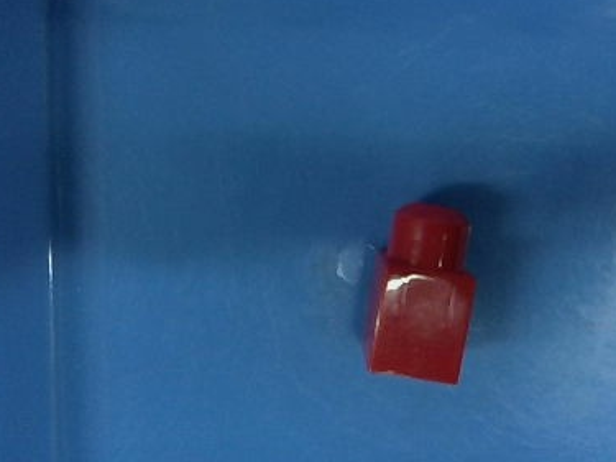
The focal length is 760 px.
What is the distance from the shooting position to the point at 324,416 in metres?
0.290

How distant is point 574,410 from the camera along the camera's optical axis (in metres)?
0.286

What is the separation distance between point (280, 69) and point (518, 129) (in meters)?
0.088

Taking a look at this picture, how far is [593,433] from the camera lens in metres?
0.287

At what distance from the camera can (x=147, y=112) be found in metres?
0.274

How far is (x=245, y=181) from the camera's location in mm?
277

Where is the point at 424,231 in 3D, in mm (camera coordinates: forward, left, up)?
(251, -39, 0)

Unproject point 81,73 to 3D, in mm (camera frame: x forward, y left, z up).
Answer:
(272, 80, 56)

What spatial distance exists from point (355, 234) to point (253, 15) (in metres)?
0.086

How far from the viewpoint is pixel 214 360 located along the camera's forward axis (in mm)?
288

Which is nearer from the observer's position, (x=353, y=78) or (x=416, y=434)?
(x=353, y=78)

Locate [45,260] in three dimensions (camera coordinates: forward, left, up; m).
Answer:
(0.281, 0.095, -0.011)

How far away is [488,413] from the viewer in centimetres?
28.8

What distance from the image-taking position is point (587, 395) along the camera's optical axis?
285 mm

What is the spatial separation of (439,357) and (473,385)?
0.044 meters

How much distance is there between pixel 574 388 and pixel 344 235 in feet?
0.346

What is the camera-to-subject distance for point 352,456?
0.292 metres

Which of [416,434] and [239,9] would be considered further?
[416,434]

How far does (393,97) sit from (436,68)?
0.018m

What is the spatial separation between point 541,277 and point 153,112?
15.4 centimetres
